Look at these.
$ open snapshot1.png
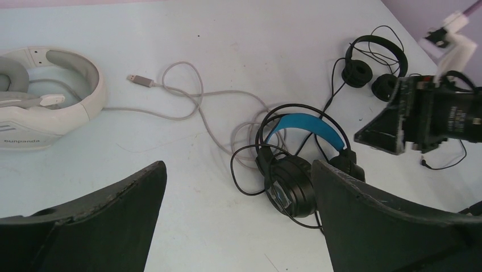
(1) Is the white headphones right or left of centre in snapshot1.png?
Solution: Left
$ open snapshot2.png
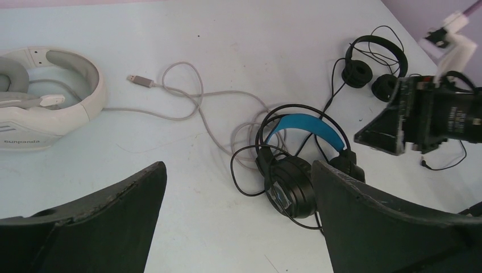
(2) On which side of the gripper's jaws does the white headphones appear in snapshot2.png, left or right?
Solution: Left
